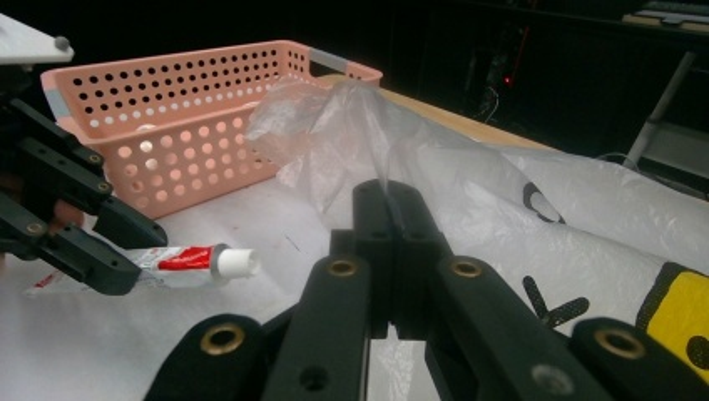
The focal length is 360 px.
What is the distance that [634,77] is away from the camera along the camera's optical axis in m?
1.34

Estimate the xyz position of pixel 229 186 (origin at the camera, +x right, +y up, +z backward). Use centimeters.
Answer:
(-11.6, 1.3, -34.0)

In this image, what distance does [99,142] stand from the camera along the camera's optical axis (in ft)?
0.82

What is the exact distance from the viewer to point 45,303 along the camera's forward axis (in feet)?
0.77

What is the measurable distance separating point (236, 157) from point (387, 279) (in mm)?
278

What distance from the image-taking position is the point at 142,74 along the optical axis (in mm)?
424

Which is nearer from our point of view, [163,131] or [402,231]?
[402,231]

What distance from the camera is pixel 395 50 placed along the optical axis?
1449 millimetres

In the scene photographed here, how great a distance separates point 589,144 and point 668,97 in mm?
327

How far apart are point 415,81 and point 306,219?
1.36 meters

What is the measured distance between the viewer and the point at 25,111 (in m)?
0.19

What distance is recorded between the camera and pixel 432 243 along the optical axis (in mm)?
77

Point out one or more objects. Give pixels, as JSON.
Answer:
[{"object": "thin plastic bag", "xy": [351, 132]}]

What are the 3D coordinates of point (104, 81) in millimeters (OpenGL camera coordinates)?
(-280, 134, -405)

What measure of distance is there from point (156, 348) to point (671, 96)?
1.65 meters

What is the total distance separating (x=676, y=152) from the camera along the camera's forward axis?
1.29 m

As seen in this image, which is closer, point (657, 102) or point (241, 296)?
point (241, 296)

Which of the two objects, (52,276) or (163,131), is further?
(163,131)
